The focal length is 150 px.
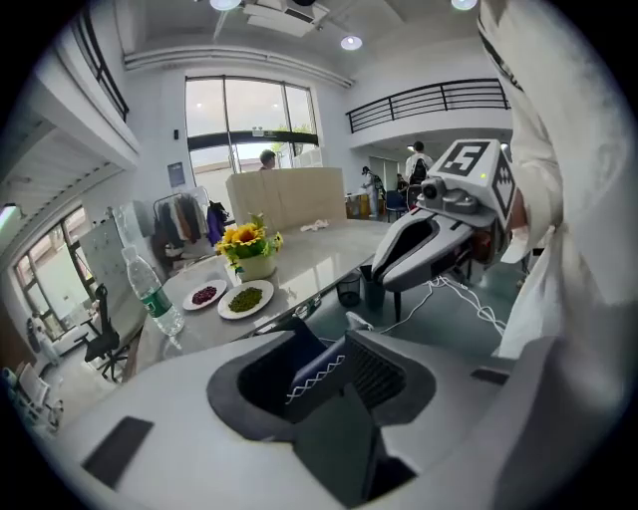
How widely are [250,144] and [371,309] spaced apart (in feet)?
13.829

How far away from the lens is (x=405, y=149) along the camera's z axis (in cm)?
471.6

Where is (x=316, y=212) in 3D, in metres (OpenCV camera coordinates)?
(-0.042, -0.367, 1.267)

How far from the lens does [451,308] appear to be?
98.6 cm

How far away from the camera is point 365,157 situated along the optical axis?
4.981 metres

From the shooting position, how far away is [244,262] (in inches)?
16.52

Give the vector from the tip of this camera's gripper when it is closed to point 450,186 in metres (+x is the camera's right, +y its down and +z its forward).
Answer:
(0.134, -0.129, 0.018)

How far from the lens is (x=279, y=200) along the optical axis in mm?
1028

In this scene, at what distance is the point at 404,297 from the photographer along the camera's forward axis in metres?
1.249

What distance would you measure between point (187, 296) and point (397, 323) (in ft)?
4.118

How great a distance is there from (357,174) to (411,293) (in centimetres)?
489.6

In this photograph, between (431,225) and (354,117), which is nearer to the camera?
(431,225)

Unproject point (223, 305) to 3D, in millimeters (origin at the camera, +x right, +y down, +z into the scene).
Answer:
(-256, 132, 343)

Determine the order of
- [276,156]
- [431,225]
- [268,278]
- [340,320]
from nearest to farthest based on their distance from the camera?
[431,225], [268,278], [340,320], [276,156]

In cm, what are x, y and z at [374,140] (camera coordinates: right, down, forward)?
(162.6, -351.8, 382.7)

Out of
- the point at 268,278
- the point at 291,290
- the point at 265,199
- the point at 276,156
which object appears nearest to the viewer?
the point at 291,290

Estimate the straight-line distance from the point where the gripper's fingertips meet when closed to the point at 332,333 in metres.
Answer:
1.100

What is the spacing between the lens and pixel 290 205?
109.4cm

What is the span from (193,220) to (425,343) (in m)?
3.484

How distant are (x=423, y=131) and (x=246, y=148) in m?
4.481

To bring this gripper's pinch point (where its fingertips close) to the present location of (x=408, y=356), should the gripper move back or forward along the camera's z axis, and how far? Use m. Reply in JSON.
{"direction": "back", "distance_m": 0.055}

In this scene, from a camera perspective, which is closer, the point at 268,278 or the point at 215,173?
the point at 268,278

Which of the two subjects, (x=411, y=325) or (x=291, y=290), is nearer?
(x=291, y=290)

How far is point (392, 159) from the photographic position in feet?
19.183

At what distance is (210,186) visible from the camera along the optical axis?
2687 millimetres

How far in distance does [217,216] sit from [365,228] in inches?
115.08

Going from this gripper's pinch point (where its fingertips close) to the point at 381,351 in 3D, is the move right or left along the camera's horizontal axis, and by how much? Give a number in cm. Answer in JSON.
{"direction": "right", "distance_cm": 2.3}
